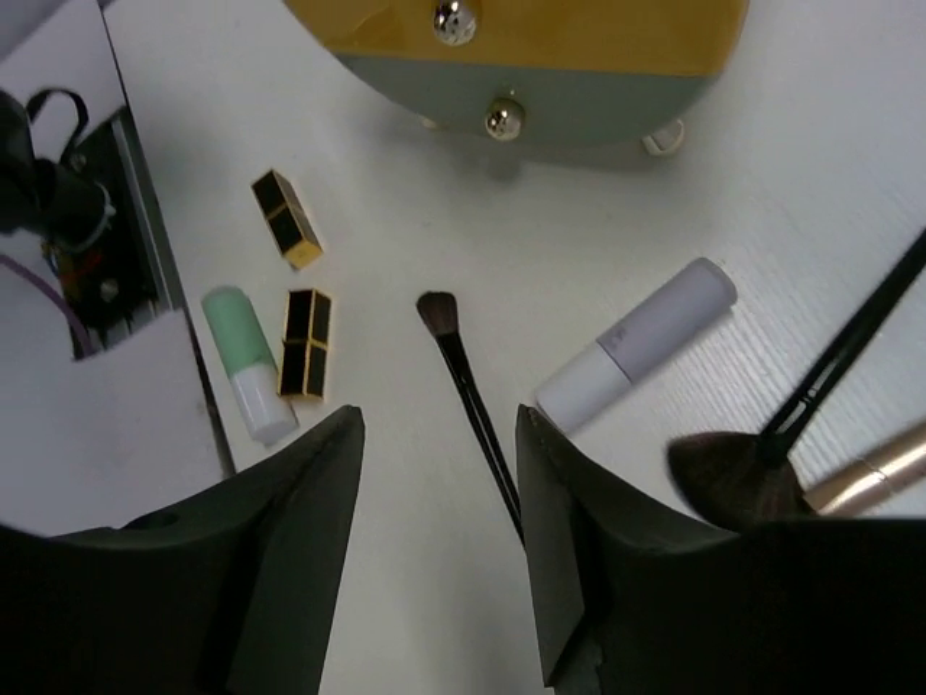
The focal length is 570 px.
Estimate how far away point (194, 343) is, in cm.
44.0
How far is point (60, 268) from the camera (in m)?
0.500
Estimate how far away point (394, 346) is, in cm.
37.7
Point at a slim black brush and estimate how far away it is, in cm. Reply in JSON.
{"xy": [436, 304], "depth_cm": 36.2}
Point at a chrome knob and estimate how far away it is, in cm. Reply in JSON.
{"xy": [460, 32], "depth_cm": 24.4}
